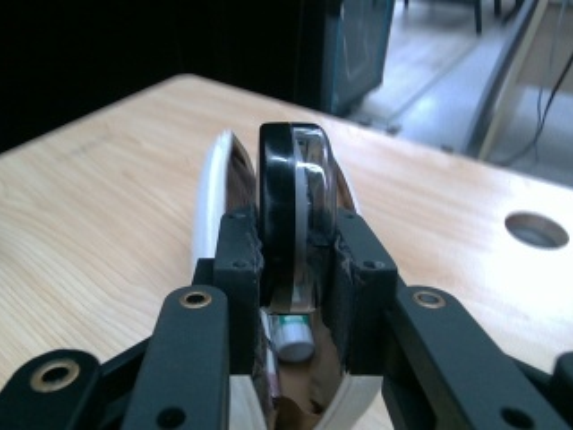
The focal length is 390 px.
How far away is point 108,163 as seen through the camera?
44.8 cm

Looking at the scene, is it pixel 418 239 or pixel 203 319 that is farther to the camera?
pixel 418 239

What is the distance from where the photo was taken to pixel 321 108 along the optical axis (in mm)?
1564

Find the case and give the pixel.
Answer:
(210, 192)

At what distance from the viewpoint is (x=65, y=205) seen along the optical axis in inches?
15.29

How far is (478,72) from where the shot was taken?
2.247 m

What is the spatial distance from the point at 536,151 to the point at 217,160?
1718 mm

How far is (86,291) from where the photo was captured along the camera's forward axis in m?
0.306

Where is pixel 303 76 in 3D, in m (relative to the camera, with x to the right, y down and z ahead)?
(0.062, -0.530, 1.494)

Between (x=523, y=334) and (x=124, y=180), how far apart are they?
1.289 ft

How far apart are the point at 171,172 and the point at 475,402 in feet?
1.368

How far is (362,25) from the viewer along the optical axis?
1.644 m

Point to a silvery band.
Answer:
(294,203)

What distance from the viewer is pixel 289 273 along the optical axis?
9.0cm

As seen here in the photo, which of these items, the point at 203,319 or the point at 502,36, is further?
the point at 502,36

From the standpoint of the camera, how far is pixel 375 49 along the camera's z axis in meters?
1.844

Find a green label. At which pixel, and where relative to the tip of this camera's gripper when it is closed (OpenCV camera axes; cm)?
(290, 337), offset (0.2, 7.3, 14.0)

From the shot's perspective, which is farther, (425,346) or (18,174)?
(18,174)

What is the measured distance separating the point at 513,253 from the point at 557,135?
66.55 inches

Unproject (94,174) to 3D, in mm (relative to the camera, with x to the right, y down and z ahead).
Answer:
(-221, -46, 431)
